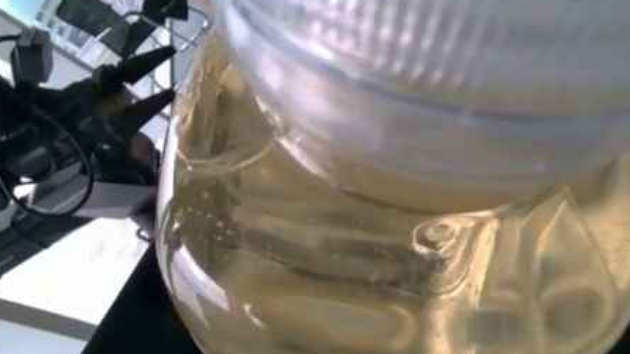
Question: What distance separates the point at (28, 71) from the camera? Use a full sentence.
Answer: Seen from the camera, the point at (28, 71) lies at a depth of 40cm.

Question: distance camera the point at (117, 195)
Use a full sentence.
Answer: Looking through the camera, the point at (117, 195) is about 48cm away.

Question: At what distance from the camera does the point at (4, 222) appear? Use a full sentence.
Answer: From where the picture was taken, the point at (4, 222) is about 47cm away.

